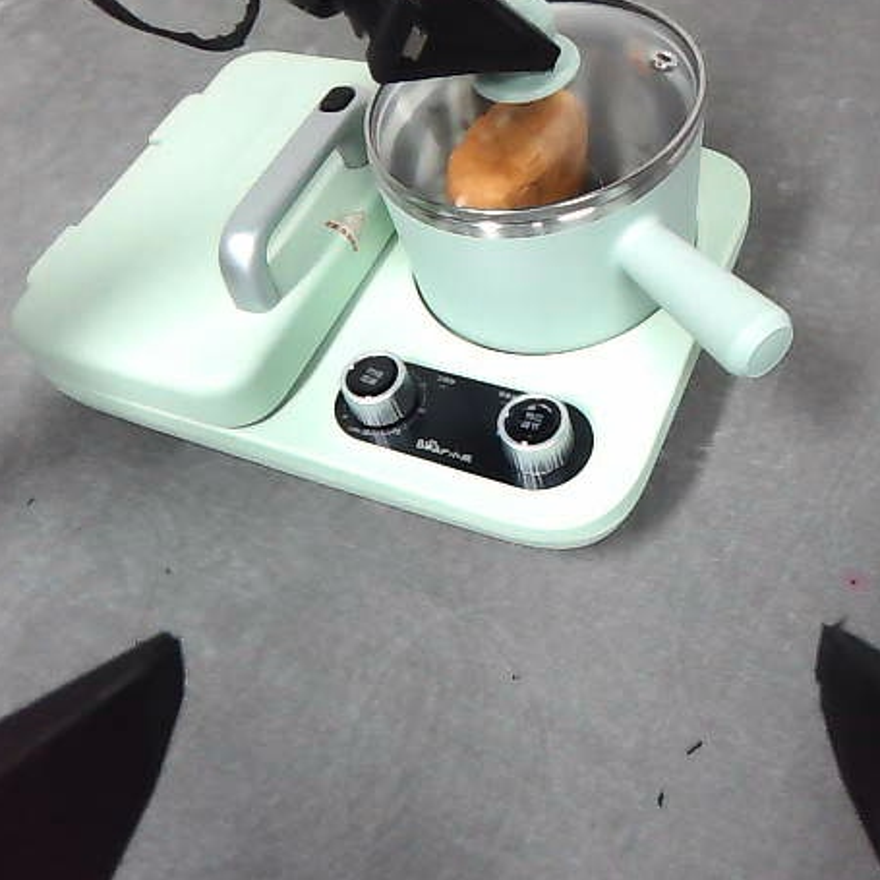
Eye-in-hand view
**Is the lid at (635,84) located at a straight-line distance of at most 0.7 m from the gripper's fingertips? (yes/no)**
Yes.

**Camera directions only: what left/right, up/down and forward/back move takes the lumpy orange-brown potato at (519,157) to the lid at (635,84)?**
0.06 m to the right / 0.04 m up / 0.02 m forward.

